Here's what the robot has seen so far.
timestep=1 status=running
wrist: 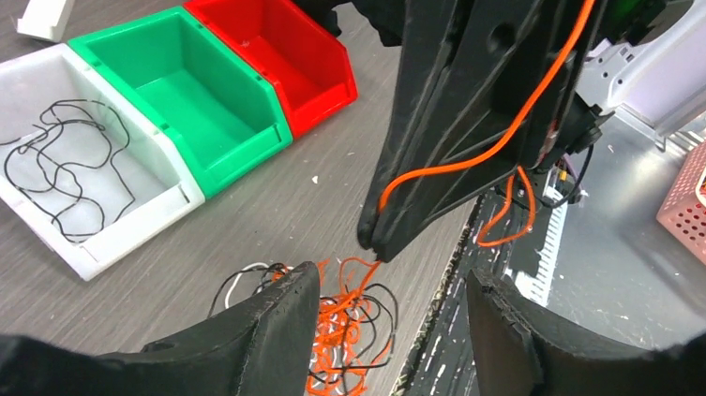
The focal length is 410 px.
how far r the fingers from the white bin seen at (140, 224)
30.6 cm
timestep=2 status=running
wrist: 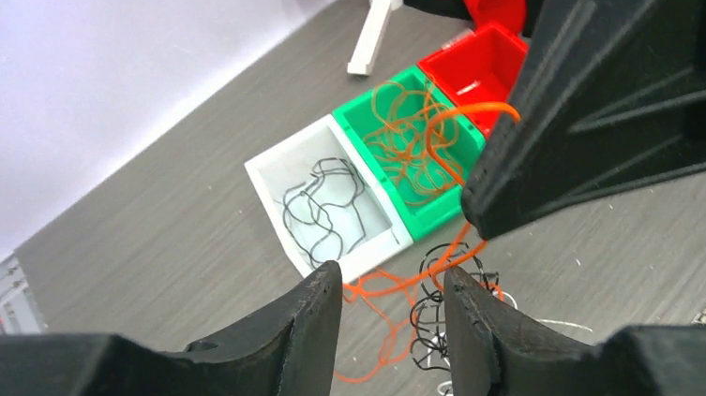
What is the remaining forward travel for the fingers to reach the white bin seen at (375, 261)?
16.9 cm
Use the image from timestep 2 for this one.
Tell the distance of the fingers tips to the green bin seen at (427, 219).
30.1 cm
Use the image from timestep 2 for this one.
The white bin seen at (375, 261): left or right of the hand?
Left
